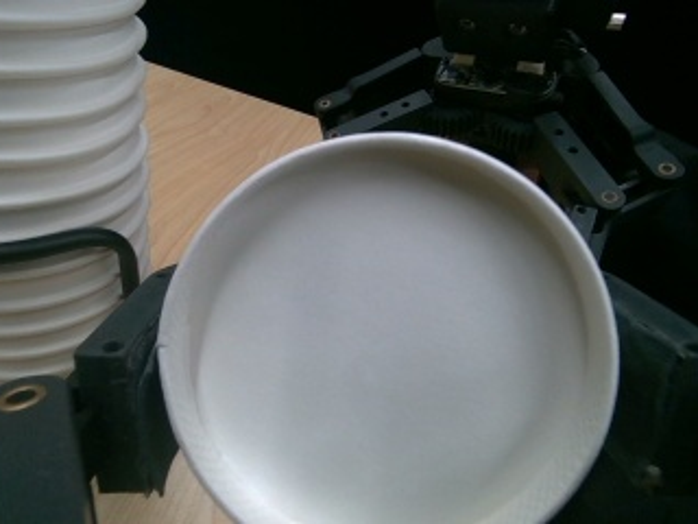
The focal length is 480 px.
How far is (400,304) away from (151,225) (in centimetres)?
31.6

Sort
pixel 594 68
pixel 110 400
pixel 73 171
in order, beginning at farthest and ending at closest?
pixel 594 68 → pixel 73 171 → pixel 110 400

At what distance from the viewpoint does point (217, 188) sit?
0.41 metres

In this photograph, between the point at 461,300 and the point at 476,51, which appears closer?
the point at 461,300

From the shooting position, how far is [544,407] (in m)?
0.07

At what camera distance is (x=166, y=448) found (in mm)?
76

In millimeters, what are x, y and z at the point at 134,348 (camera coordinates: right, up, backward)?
(-32, -13, -69)

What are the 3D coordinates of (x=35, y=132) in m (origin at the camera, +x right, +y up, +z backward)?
(-0.085, 0.035, -0.124)

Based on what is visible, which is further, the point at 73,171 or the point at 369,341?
the point at 73,171

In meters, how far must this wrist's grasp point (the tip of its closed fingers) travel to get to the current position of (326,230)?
0.04

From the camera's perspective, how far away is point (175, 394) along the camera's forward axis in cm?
7.0

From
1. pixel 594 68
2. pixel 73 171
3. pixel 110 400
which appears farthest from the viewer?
pixel 594 68

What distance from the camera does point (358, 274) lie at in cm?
7.7

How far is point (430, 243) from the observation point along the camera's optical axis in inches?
3.01

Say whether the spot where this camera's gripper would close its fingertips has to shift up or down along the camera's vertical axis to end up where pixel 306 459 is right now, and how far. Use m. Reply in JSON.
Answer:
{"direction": "down", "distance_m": 0.025}

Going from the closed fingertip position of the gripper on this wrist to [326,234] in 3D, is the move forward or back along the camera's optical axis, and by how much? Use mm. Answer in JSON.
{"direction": "back", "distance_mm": 37}

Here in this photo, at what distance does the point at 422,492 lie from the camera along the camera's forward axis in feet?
0.25

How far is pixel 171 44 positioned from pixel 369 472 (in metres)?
1.00

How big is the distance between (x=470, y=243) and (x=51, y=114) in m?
0.12

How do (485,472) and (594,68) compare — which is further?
(594,68)

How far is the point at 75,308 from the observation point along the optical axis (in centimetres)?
16.5

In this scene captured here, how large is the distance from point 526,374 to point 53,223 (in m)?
0.14

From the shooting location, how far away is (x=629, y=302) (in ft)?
0.26

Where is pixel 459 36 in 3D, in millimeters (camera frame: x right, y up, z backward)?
(41, 85, -180)

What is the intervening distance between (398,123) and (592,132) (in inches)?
2.88

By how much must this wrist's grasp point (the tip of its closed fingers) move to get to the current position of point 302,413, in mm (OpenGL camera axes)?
(-12, -18, 36)
